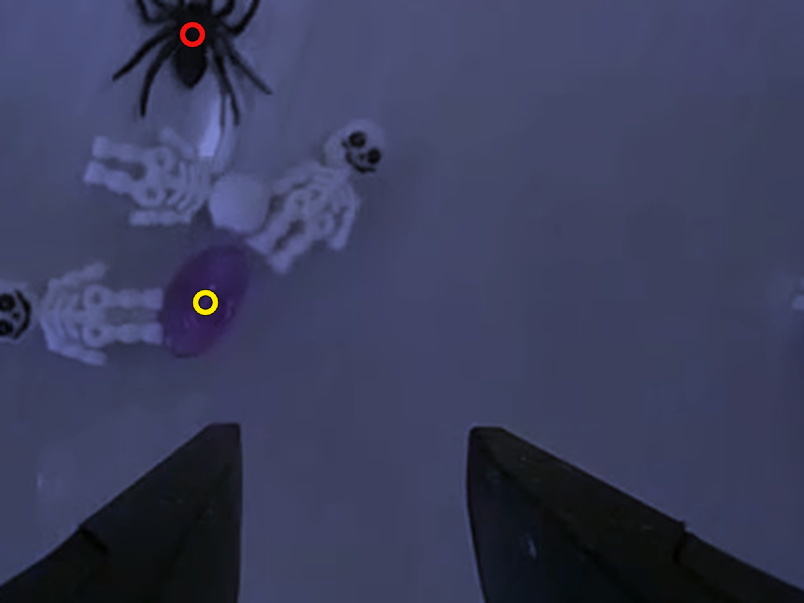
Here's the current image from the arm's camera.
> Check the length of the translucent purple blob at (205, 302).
25 mm
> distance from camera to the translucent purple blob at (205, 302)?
168 mm
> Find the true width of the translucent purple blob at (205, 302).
15 mm
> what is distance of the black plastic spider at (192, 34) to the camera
159 mm
